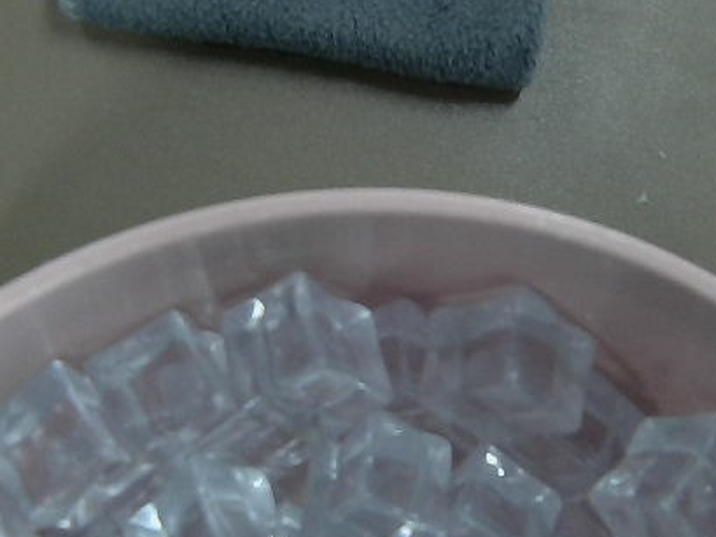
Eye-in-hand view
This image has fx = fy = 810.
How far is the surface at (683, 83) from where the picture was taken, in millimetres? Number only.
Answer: 224
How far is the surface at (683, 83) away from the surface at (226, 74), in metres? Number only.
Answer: 0.125
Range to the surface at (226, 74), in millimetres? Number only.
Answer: 217
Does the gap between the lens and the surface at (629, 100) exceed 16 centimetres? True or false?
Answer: True
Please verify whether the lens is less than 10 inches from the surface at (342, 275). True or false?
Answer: True
